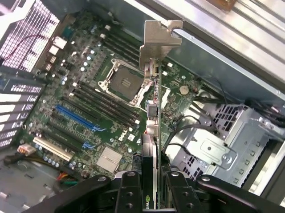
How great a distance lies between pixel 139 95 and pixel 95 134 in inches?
4.96

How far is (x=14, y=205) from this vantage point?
0.250 m

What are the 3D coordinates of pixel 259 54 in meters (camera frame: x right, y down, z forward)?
(0.270, -0.126, 0.401)

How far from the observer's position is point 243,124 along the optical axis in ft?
0.994

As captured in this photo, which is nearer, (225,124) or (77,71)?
(225,124)

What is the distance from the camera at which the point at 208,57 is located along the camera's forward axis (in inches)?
9.72

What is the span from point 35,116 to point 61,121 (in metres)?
0.058

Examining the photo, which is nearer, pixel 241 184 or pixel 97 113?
pixel 241 184

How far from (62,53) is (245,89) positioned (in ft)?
1.163

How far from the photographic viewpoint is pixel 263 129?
0.910 feet

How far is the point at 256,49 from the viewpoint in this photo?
0.401 meters

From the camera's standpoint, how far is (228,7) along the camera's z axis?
1.270 ft

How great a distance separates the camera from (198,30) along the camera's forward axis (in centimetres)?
22.5

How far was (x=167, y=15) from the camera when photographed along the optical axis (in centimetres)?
22.3

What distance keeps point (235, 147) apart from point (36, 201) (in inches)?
13.51

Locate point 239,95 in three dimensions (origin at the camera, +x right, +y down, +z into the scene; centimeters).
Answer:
(19.2, -2.5, 34.3)

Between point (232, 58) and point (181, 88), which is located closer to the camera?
point (232, 58)
